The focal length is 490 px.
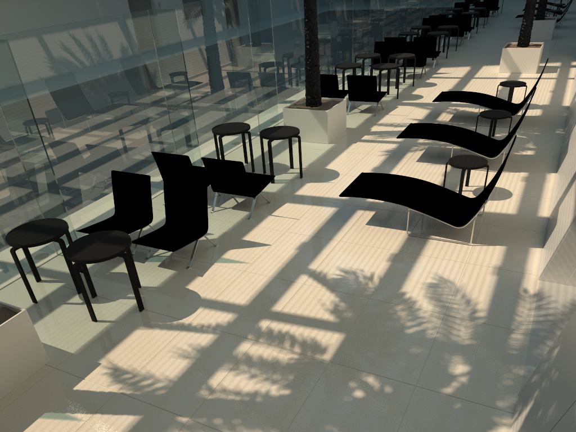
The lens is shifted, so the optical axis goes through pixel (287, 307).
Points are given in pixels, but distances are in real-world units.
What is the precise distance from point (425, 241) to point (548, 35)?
661 inches

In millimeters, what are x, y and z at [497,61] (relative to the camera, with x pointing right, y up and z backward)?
(6699, 7873, -15680)

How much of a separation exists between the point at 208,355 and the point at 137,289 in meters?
1.23

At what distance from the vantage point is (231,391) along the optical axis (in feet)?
14.5

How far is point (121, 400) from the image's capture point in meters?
4.43

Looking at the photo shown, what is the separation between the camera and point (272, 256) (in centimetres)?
638

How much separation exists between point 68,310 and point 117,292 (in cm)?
58

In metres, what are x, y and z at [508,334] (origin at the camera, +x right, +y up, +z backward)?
(2.17, -0.27, -4.81)

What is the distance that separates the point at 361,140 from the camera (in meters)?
10.0

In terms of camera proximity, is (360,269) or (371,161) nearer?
(360,269)

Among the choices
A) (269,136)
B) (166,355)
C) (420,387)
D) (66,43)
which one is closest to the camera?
(420,387)

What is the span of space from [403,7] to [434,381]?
17671mm

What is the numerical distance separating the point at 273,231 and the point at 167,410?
135 inches

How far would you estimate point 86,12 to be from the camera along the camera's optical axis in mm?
19634

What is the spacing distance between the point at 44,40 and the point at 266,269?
12.7 feet

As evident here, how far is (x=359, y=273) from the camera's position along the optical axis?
5901mm

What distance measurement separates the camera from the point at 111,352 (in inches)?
196

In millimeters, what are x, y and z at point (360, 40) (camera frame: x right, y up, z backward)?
(2083, 7680, -14133)

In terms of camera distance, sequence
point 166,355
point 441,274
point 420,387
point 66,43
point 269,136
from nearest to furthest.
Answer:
point 420,387 < point 166,355 < point 441,274 < point 66,43 < point 269,136

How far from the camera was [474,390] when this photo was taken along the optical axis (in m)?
4.25

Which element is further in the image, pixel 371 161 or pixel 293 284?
pixel 371 161

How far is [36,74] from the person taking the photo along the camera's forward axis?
5952 millimetres
